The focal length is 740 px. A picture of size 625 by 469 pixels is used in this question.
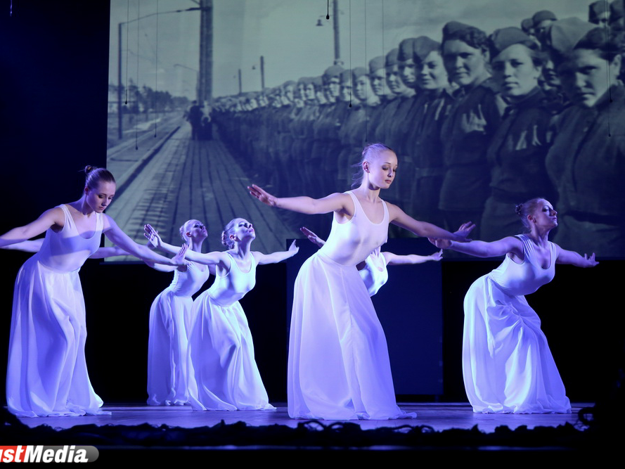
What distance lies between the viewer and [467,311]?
230 inches

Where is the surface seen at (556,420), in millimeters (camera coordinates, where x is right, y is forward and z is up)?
(1549, 4704, -1178)

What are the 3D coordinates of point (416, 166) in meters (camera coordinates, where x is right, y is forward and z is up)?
(1.00, 7.11, 0.65)

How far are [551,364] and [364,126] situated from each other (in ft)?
9.52

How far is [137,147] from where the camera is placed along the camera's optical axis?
736 cm

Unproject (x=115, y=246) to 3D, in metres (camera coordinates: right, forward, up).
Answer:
(-1.84, 6.95, -0.11)

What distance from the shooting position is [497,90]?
713 centimetres

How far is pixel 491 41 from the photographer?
7.17 metres

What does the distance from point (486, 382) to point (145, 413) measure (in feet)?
8.47

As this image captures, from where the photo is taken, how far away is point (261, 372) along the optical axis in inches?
288

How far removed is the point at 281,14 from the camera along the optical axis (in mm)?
7365

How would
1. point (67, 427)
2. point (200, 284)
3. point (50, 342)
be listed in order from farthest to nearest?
point (200, 284)
point (50, 342)
point (67, 427)

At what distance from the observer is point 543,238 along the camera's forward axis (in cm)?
564

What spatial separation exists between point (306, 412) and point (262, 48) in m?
4.14

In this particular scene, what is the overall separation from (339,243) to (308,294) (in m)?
0.36

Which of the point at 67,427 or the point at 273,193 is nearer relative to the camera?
the point at 67,427

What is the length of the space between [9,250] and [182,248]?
2.98 meters

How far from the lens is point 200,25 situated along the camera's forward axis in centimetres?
739

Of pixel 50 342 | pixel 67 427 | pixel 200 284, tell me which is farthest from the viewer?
pixel 200 284

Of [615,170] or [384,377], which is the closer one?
[384,377]

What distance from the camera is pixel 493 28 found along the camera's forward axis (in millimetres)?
7168

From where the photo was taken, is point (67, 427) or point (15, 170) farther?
point (15, 170)

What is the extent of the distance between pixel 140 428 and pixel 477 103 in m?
4.95
